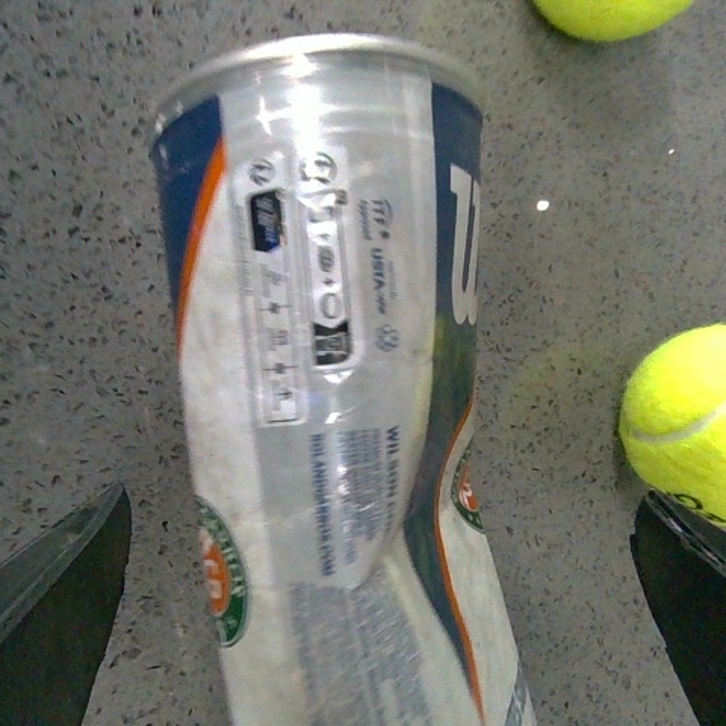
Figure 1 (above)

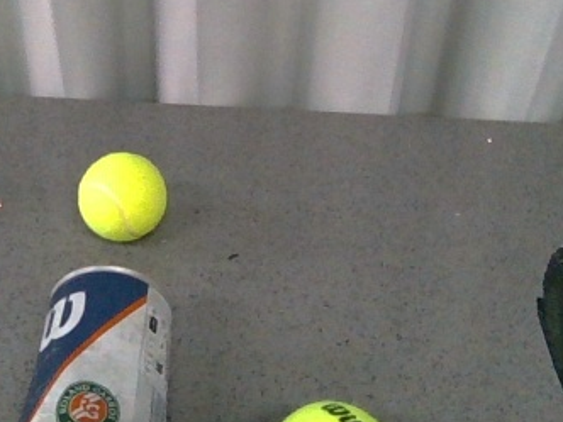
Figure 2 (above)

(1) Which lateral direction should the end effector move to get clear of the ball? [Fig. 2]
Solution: Right
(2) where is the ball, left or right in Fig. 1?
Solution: Right
